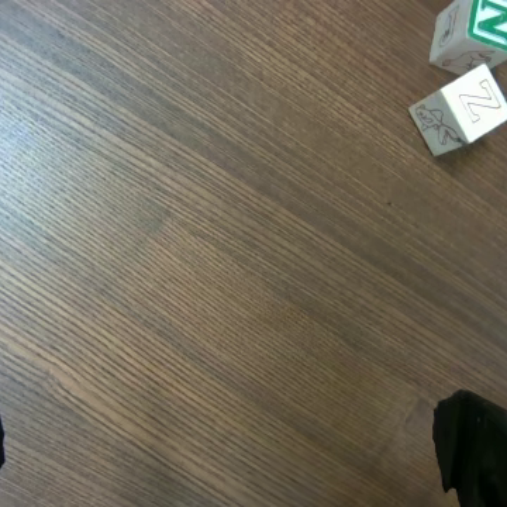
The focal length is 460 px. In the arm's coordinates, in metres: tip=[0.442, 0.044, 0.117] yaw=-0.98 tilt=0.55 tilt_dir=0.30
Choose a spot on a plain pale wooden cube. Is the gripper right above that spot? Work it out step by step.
Plain pale wooden cube: at (465, 110)
Going straight down, the gripper lands at: (178, 340)
Error right in the image ≈ 0.136 m
Error up in the image ≈ 0.115 m
Image right, in the arm's axes = (cos(yaw), sin(yaw)) = (cos(-0.98), sin(-0.98)) = (0.557, -0.830)
Image up, in the arm's axes = (-sin(yaw), cos(yaw)) = (0.830, 0.557)
Move = error right × image right + error up × image up = 0.136 × (0.557, -0.830) + 0.115 × (0.830, 0.557) = (0.171, -0.049) m
Goal = tip + move = (0.442, 0.044) + (0.171, -0.049) = (0.613, -0.005) m
Length of the move = √(0.171² + (-0.049)²) = 0.178 m
Lined up (within 0.02 m)? 0.178 ≥ 0.02, so no
